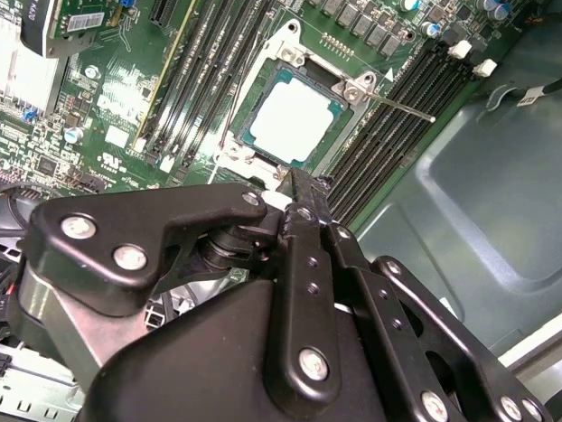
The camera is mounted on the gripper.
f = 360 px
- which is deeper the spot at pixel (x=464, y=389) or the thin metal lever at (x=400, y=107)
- Farther: the thin metal lever at (x=400, y=107)
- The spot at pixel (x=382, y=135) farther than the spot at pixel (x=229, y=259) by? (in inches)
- It's 5.1 in deeper.
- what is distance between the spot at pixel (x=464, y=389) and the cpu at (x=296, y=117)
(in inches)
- That's roughly 6.9 in.
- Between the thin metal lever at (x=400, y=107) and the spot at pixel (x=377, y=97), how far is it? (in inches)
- About 0.8 in, straight-line.
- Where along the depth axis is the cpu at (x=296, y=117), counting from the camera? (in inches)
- Maybe 8.9 in.
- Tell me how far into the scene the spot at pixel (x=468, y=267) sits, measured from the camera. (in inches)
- 6.9 in from the camera.
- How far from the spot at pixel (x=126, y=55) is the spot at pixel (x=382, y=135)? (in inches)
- Around 6.6 in, point to point.
